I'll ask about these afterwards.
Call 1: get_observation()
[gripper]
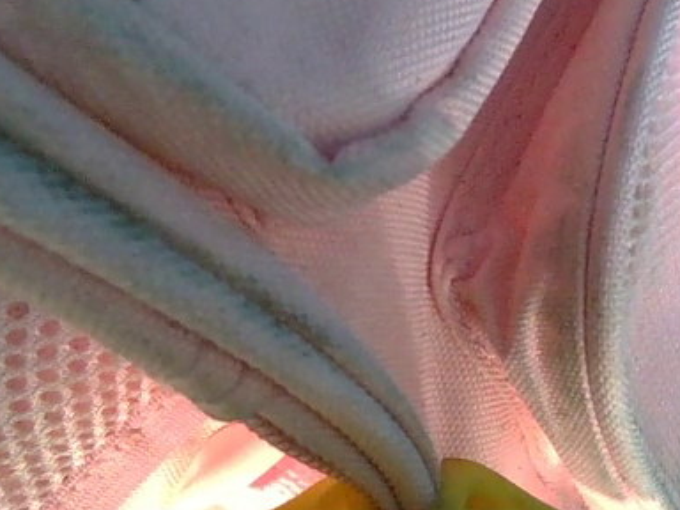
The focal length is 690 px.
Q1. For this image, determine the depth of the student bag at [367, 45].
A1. The depth is 8.4 cm.

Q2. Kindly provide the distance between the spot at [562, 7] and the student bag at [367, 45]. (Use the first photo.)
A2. Just about 4.9 cm.

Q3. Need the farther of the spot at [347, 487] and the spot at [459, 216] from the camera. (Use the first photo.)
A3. Looks like the spot at [459, 216].

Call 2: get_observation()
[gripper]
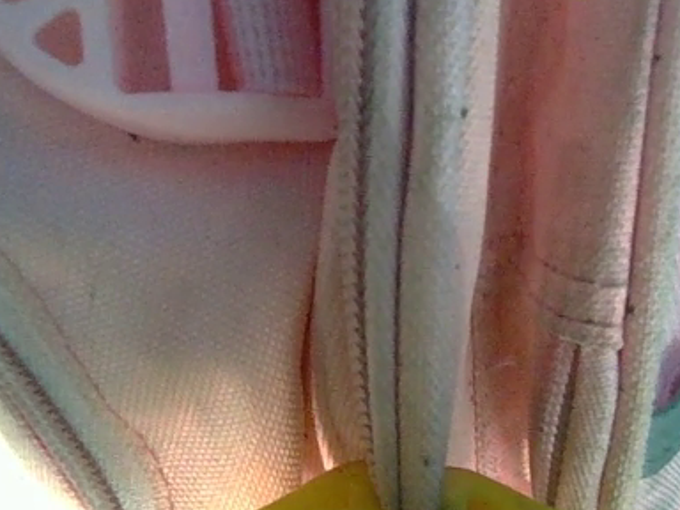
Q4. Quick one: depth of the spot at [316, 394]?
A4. About 9.0 cm from the camera.

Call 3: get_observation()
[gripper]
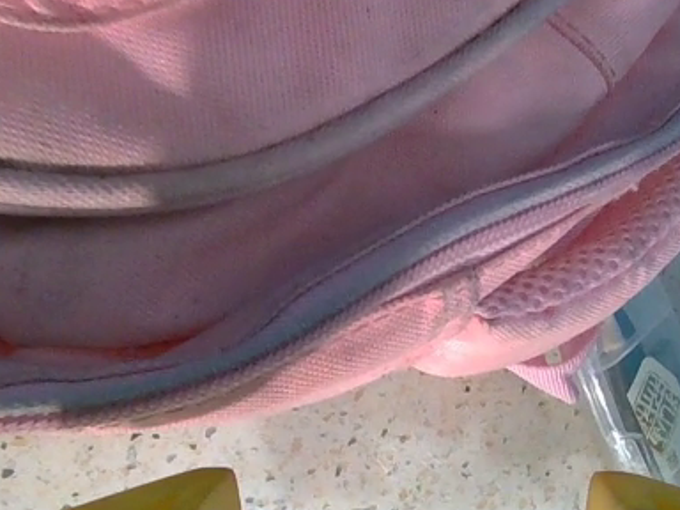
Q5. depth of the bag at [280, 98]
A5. 10.5 cm or so.

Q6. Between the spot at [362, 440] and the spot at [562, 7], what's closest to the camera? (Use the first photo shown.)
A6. Closer: the spot at [362, 440]

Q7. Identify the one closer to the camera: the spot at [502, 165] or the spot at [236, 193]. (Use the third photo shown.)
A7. The spot at [236, 193], it seems.

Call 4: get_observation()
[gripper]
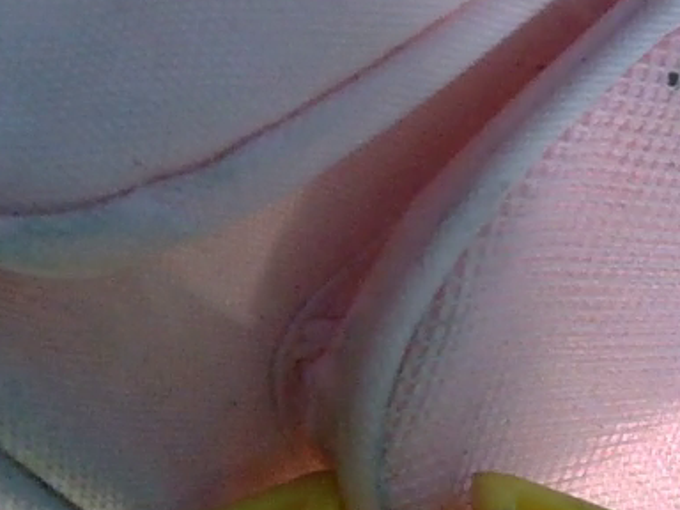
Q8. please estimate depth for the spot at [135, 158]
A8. 6.6 cm.

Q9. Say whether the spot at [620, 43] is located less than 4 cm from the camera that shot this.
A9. Nope.

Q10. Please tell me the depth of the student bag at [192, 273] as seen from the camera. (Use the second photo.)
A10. Depth: 8.9 cm.

